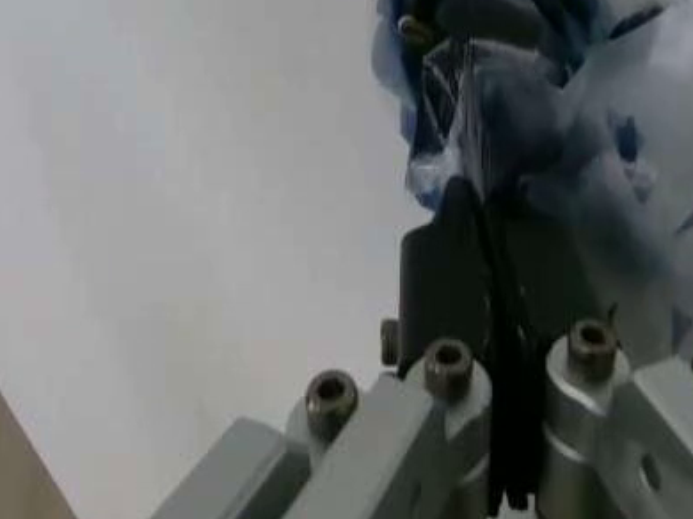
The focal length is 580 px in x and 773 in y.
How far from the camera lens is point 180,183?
299 millimetres

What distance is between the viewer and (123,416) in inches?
19.73

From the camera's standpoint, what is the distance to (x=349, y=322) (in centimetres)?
24.7

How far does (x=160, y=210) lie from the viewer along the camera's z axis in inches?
12.72

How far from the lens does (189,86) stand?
0.857 feet

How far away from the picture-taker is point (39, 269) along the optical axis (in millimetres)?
503

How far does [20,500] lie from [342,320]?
6.717ft

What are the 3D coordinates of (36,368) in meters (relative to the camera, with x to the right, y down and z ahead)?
(-0.313, 0.081, 0.632)

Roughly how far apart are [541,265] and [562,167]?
26mm

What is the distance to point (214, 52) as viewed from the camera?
0.788ft

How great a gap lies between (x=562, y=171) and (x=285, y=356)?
19.5cm

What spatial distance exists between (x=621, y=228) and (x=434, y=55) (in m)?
0.051

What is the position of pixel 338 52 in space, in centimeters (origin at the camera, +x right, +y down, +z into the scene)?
(-0.3, -5.3, 19.4)

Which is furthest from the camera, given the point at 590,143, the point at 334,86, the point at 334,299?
the point at 334,299

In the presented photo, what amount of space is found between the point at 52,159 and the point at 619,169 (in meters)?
0.376

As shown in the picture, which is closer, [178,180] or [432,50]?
[432,50]

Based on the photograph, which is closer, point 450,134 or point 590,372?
point 590,372

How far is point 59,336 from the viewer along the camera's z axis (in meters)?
0.535

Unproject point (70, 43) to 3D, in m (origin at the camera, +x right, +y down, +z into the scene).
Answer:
(-0.148, -0.088, 0.322)

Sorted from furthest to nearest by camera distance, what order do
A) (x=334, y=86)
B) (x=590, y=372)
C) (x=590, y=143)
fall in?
1. (x=334, y=86)
2. (x=590, y=143)
3. (x=590, y=372)

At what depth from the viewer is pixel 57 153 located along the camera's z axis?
1.273 feet

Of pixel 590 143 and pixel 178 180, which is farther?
pixel 178 180
